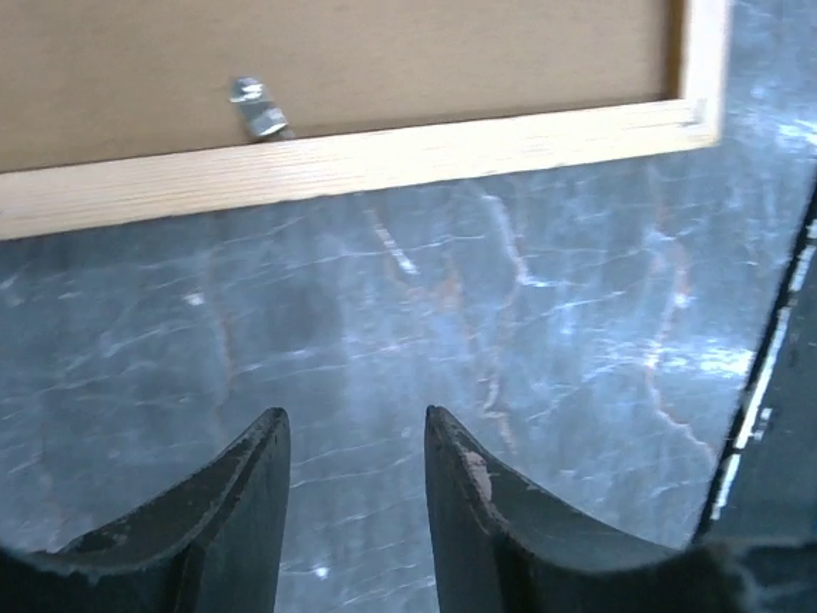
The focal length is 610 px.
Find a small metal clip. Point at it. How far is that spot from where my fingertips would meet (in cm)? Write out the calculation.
Where the fingertips would meet: pixel (354, 419), depth: about 14.9 cm
Small metal clip: pixel (263, 117), depth: about 15.7 cm
Forward = object depth - fingertip depth = 15.7 - 14.9 = 0.8 cm
Right of the fingertips: about -2.4 cm
Down from the fingertips: about -7.6 cm
Total distance = sqrt(forward^2 + right^2 + down^2) = sqrt(0.8^2 + (-2.4)^2 + (-7.6)^2) = 8.0 cm
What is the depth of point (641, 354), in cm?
22.4
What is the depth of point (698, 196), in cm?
21.0
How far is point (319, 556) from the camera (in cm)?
21.2
